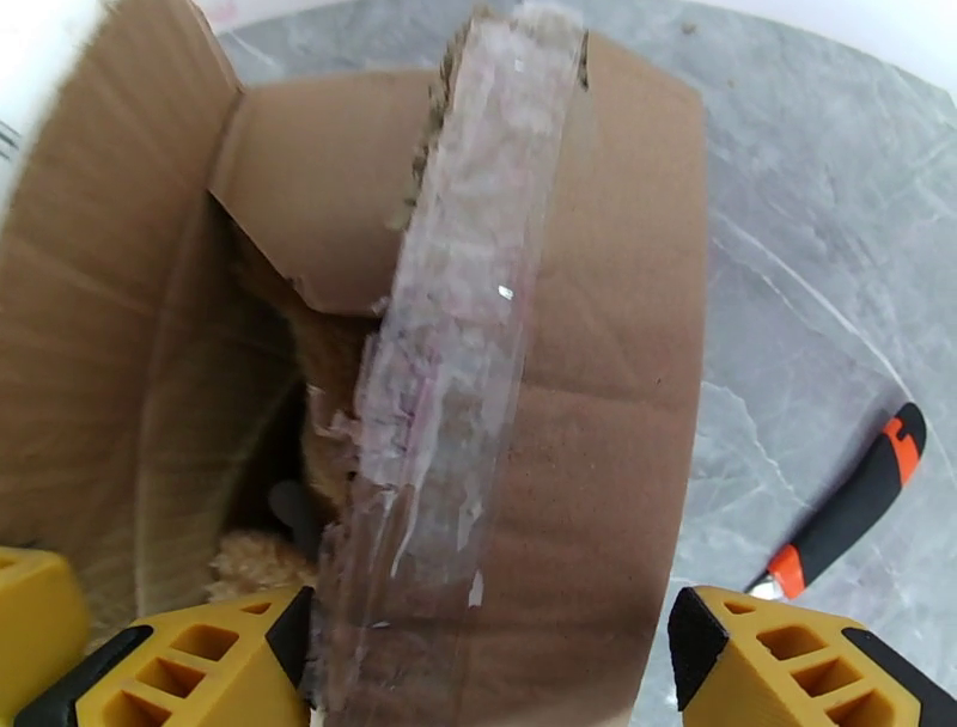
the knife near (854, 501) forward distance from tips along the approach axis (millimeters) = 106
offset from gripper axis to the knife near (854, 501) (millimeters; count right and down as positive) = (+208, +89)
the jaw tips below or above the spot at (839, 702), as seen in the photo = above
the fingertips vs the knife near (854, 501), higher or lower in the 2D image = lower
